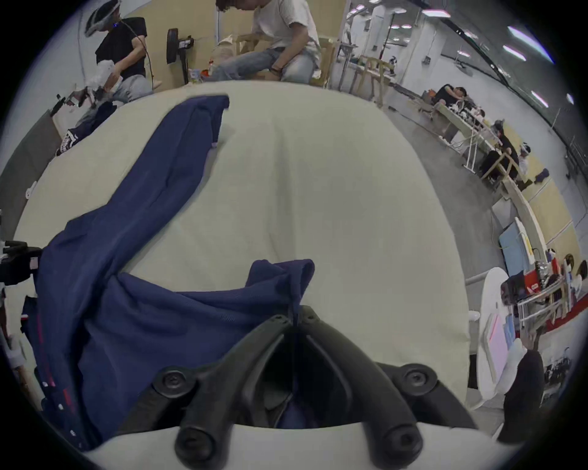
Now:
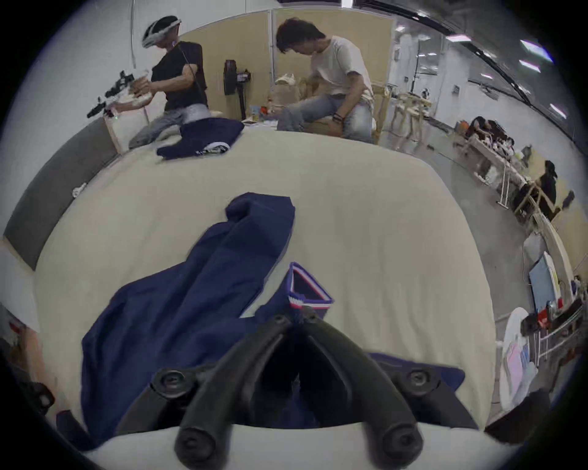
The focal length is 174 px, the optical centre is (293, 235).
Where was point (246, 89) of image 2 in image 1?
[189, 55]
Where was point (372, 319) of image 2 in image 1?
[216, 266]
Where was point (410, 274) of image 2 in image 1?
[302, 200]
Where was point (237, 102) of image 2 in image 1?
[180, 69]
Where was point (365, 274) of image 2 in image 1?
[221, 201]
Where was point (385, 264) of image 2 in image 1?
[259, 187]
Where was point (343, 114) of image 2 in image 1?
[282, 64]
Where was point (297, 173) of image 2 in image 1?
hidden
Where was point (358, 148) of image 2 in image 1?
[282, 87]
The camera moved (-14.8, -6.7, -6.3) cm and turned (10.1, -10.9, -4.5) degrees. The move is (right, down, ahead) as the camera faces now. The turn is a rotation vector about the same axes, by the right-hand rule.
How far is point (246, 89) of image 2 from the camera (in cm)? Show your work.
Match in image 1: (189, 55)
Lens distortion: too large to triangulate
Depth by eye ≈ 119.7 cm
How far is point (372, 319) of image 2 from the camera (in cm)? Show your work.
Match in image 1: (216, 266)
Lens distortion: too large to triangulate
Depth by eye ≈ 20.4 cm
